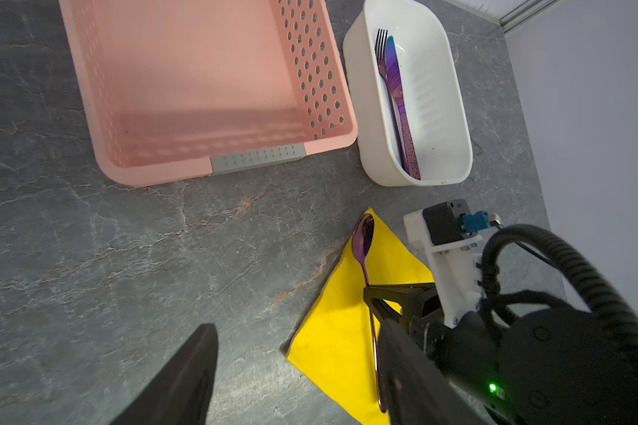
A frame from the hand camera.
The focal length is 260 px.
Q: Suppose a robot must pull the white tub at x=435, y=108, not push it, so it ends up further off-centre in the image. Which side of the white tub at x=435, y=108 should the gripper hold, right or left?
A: right
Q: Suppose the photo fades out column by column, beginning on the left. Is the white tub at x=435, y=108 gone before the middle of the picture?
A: no
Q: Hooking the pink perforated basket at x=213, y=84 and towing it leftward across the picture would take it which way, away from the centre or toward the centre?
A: away from the centre
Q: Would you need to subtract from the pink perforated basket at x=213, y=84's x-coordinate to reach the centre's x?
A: no
